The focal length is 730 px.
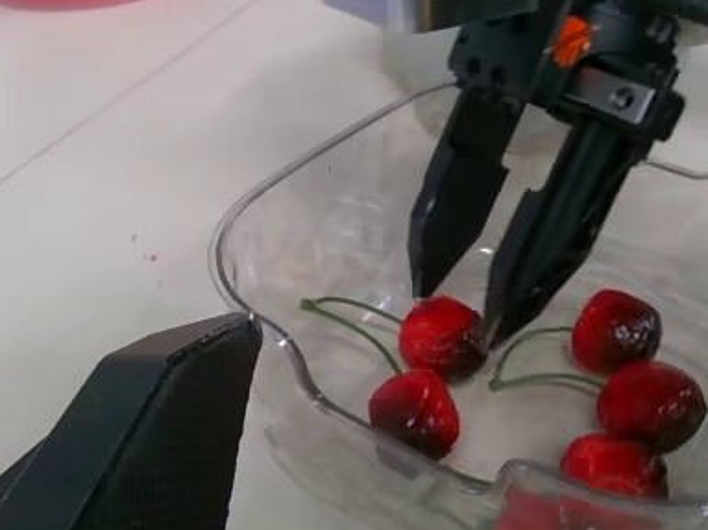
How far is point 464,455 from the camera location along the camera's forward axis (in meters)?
0.22

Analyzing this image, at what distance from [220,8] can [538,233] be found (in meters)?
0.39

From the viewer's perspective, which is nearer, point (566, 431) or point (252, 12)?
point (566, 431)

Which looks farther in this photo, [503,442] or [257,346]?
[503,442]

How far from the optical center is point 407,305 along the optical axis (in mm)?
271

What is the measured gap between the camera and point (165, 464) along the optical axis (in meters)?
0.07

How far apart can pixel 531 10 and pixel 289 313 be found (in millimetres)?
140

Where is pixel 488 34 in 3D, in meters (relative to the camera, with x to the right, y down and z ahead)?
(0.037, -0.063, 0.195)

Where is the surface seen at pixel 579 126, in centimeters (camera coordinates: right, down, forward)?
(6.0, -3.7, 18.8)

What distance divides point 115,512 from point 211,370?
0.02 m

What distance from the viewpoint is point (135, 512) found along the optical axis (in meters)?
0.07

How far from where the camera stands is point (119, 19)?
1.684 feet

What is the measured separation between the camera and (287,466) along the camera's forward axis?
221 millimetres

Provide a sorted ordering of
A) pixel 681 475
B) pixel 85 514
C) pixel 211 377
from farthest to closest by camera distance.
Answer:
pixel 681 475, pixel 211 377, pixel 85 514

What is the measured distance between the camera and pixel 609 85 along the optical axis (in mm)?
176

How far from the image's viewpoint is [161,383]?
74mm

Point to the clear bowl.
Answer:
(237, 248)

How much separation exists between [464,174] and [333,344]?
0.243 ft
